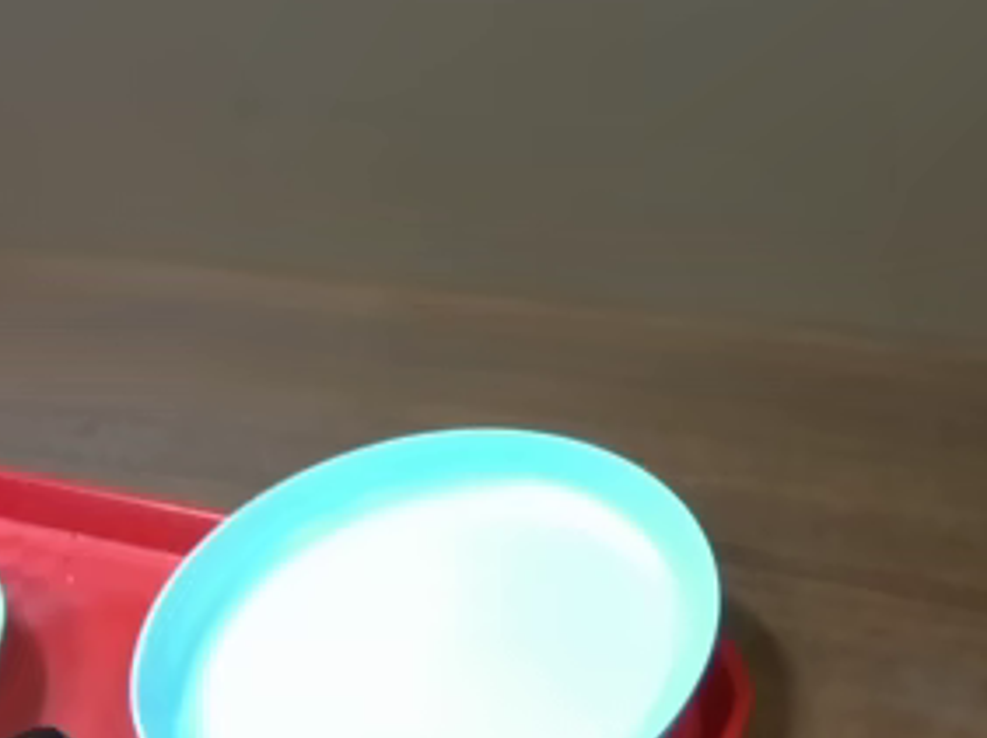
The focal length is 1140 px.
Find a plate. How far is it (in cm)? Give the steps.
Location: (428, 634)
Edge pixels: (137, 724), (714, 580)
Apparent size = √((714 - 137)² + (724 - 580)²) = 595 px
True size ≈ 18.1 cm
Depth = focal length × true size / apparent size = 1140 × 18.1 / 595 = 34.7 cm
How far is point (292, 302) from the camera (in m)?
0.673
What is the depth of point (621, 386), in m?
0.565
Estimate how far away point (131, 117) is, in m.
0.698
